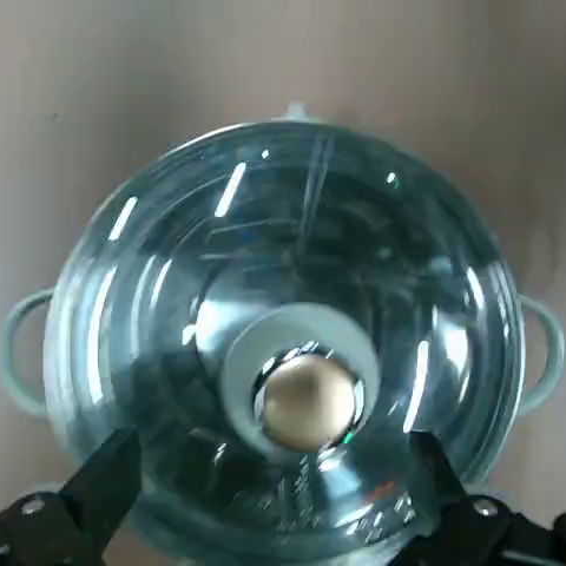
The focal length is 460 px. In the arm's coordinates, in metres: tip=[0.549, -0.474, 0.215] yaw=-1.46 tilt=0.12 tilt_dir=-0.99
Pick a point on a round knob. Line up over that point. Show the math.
Round knob: at (305, 399)
Spot straight below the gripper: (275, 414)
Gap right in the image ≈ 0.012 m
Gap up in the image ≈ 0.006 m
Image right, in the arm's axes = (cos(yaw), sin(yaw)) = (cos(-1.46), sin(-1.46)) = (0.111, -0.994)
Image up, in the arm's axes = (-sin(yaw), cos(yaw)) = (0.994, 0.111)
Move = gap right × image right + gap up × image up = 0.012 × (0.111, -0.994) + 0.006 × (0.994, 0.111) = (0.007, -0.011) m
Target = tip + move = (0.549, -0.474) + (0.007, -0.011) = (0.556, -0.485) m
Distance to move = √(0.007² + (-0.011)²) = 0.013 m
Lined up to begin with (within 0.02 m)? 0.013 < 0.02, so yes
